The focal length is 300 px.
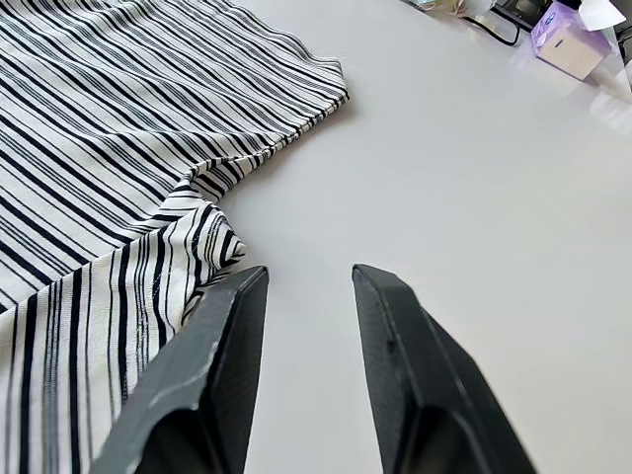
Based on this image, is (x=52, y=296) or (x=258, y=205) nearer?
(x=52, y=296)

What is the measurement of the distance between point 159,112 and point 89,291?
0.479 feet

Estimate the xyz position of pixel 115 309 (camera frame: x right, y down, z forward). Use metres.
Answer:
(-0.096, 0.027, 0.145)

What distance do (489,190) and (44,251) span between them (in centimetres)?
32.9

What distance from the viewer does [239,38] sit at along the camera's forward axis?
0.985 feet

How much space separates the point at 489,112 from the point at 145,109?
36.0 centimetres

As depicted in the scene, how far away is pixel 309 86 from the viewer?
28.7cm

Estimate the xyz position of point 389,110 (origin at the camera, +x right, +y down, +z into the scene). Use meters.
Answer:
(0.077, -0.146, 0.303)

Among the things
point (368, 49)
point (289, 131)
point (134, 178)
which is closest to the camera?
point (134, 178)

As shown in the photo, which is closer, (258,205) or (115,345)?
(115,345)

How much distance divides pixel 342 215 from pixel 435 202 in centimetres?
8.9

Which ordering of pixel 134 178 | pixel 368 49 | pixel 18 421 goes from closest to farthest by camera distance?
pixel 18 421 → pixel 134 178 → pixel 368 49

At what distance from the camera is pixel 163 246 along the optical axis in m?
0.159

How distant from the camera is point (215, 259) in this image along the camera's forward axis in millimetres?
160

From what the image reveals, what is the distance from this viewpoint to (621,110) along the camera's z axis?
48.8 cm

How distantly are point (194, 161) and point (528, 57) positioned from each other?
0.580 m

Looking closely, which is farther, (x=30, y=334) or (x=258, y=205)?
(x=258, y=205)

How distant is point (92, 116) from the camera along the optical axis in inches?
8.00

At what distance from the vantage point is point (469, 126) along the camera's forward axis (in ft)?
1.065

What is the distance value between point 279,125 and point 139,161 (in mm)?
113

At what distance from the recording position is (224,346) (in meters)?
0.062

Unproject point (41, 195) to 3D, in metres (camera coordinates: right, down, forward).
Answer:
(-0.150, -0.033, 0.165)

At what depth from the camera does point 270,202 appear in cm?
21.0
